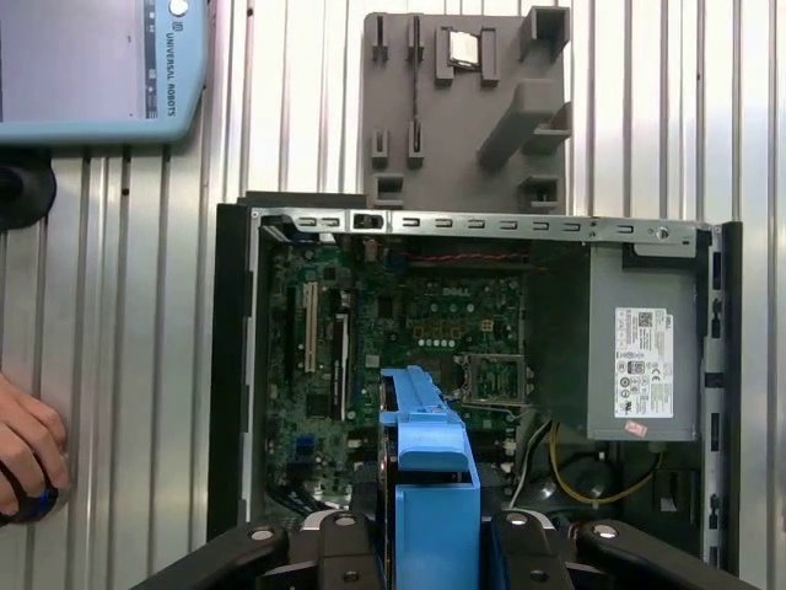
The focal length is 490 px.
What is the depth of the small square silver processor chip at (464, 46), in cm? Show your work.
True size: about 3.6 cm
Endpoints: (464, 32), (464, 68)
Apparent size = 68 - 32 = 36 px
Depth = focal length * true size / apparent size = 490 * 3.6 / 36 = 49.0 cm
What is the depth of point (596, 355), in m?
0.342
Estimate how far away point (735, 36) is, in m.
0.521
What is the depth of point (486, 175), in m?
0.496
